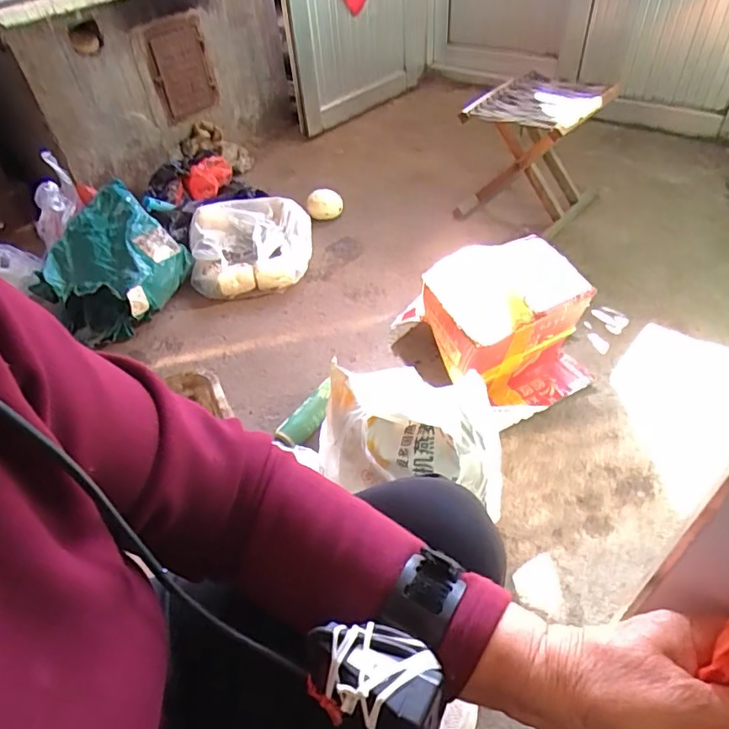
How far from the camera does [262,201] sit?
1.462m

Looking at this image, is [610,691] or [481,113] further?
[481,113]

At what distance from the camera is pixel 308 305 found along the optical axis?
124.2cm

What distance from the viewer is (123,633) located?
0.254 meters

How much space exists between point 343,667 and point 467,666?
0.214 feet

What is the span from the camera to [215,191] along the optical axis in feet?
4.948

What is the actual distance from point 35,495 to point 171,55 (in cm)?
194.4

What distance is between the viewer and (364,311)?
121.4 centimetres

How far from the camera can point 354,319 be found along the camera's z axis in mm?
1181

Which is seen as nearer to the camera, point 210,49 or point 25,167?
point 25,167

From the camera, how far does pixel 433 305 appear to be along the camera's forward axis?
2.979ft

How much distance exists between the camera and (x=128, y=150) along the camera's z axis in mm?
1686

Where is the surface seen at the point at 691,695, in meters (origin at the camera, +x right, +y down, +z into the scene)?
(0.150, 0.152, 0.243)

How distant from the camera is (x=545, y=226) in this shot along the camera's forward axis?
4.750ft

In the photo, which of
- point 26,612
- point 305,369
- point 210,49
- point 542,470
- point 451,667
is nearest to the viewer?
point 26,612

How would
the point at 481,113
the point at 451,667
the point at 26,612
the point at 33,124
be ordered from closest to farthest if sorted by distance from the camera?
the point at 26,612 → the point at 451,667 → the point at 481,113 → the point at 33,124

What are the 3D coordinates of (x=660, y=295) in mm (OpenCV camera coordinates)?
(681, -158, 1221)

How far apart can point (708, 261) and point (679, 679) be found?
3.981 ft

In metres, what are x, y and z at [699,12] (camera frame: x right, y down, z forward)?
(0.890, -0.937, 1.410)

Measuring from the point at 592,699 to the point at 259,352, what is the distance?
3.164 feet

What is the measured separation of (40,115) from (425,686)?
1.714 meters

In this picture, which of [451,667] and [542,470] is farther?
[542,470]

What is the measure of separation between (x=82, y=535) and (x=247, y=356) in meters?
0.905
